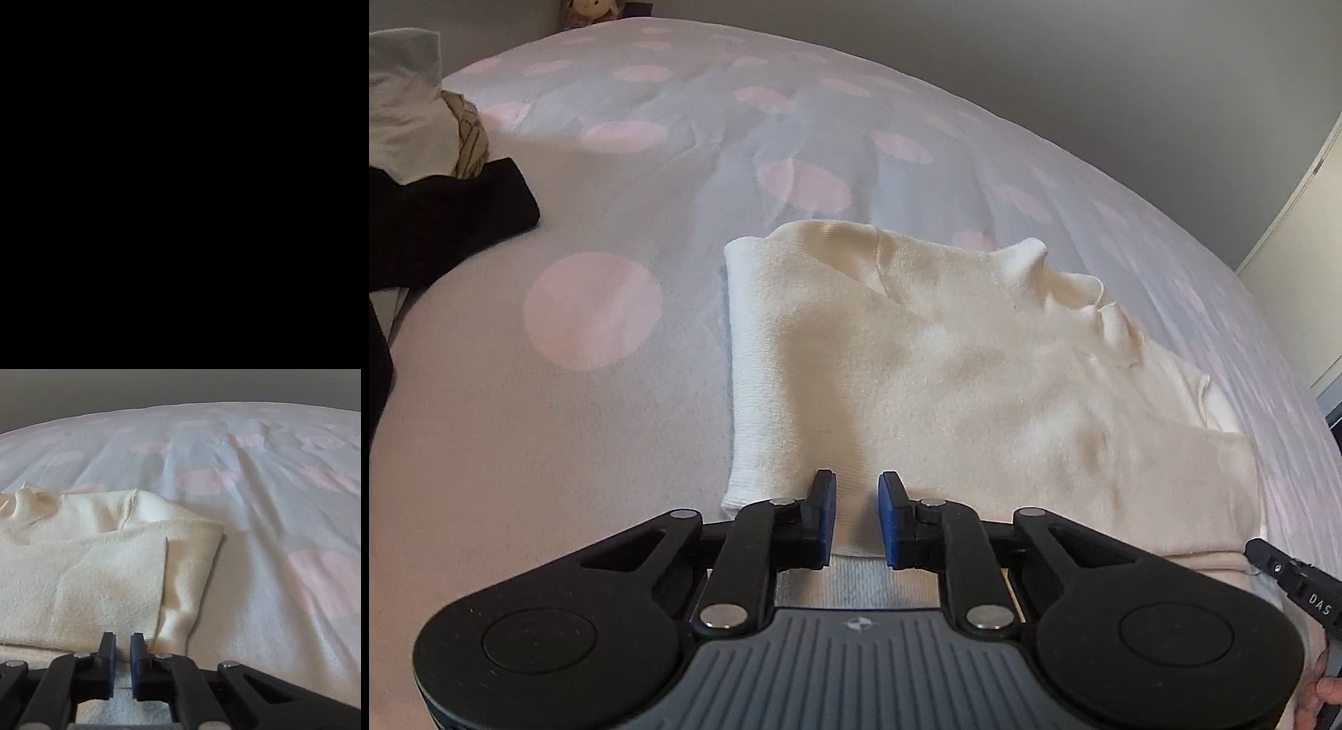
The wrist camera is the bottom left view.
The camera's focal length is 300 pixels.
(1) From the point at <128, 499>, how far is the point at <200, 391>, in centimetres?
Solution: 154.5 cm
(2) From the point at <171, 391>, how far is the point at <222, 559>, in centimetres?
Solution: 163.5 cm
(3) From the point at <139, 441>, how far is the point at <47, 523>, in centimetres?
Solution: 28.4 cm
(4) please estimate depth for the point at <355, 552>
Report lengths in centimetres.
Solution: 21.5 cm
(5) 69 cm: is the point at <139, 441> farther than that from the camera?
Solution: No
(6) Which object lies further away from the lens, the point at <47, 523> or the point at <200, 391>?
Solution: The point at <200, 391>
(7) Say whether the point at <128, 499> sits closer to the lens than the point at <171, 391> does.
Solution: Yes
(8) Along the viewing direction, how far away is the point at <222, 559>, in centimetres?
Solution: 21.8 cm
